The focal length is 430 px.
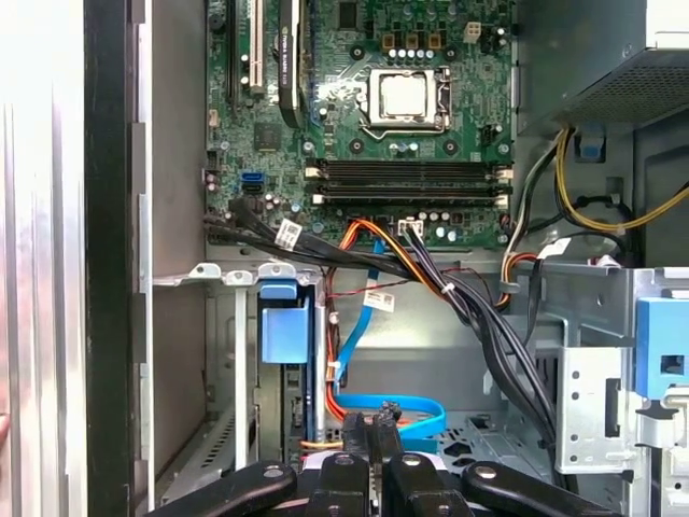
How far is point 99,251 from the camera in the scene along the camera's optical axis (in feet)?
0.604

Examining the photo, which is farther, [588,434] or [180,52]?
[180,52]

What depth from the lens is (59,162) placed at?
1.171 ft

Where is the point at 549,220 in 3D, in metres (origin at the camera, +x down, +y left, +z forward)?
(-0.037, -0.171, 0.351)

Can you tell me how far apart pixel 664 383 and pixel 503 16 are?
0.294m

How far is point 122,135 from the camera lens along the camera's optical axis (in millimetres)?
183

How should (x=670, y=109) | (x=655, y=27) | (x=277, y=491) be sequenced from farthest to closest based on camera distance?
1. (x=670, y=109)
2. (x=655, y=27)
3. (x=277, y=491)

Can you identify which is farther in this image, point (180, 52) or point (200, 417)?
point (200, 417)

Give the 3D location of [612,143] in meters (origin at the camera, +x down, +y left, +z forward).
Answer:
(-0.101, -0.225, 0.354)

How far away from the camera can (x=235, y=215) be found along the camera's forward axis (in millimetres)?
329

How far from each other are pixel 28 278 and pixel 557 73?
1.450 feet

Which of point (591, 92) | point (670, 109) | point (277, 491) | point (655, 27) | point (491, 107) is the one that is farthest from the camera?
point (491, 107)

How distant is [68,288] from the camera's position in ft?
1.180

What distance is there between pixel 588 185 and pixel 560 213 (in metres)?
0.035

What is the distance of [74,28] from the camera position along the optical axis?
1.166 feet

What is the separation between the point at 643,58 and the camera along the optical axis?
0.213m

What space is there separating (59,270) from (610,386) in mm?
404

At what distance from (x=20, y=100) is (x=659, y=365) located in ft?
1.581

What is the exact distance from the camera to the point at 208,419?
0.342 m

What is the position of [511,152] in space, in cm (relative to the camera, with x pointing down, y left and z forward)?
(-9.2, -13.8, 34.8)

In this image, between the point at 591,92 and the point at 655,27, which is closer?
the point at 655,27

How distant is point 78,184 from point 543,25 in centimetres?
39.0

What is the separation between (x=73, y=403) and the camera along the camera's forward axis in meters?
0.363
